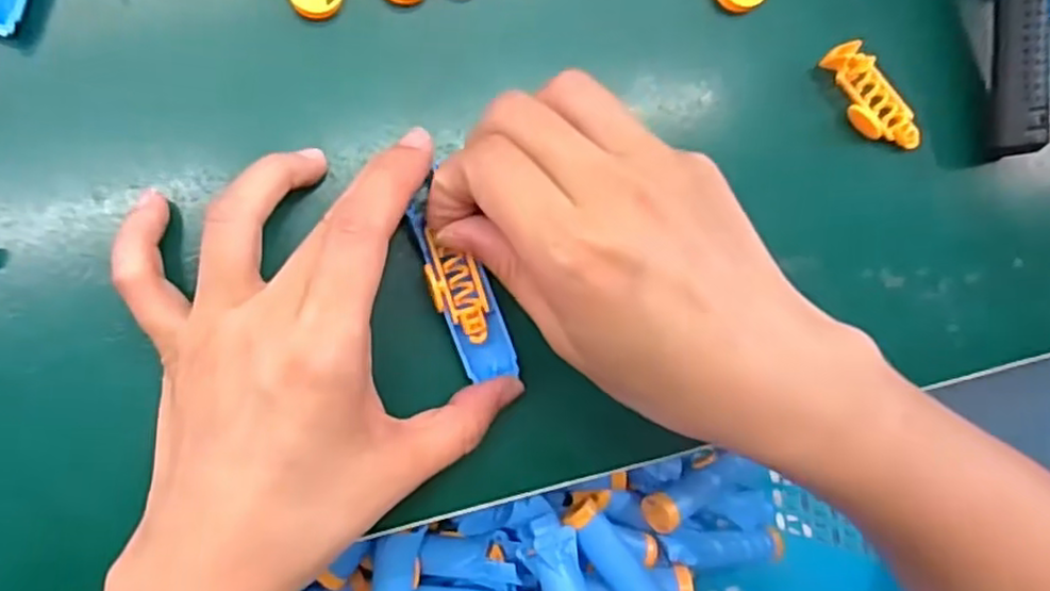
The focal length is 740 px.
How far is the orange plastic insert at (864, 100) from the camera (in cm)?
27.8
